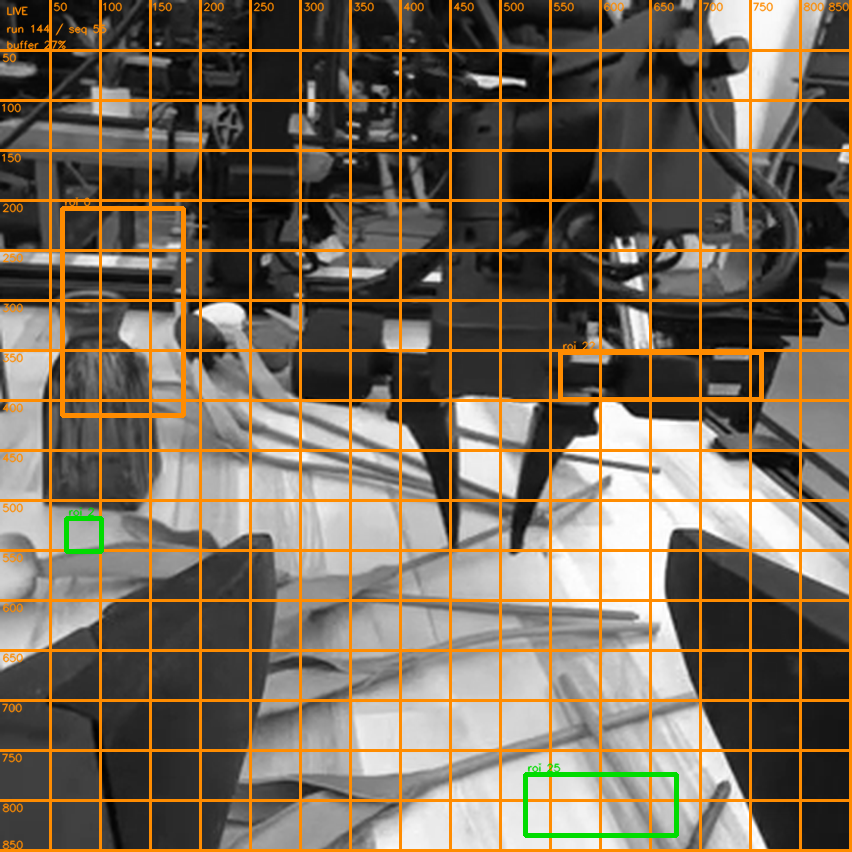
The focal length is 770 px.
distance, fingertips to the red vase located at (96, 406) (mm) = 343
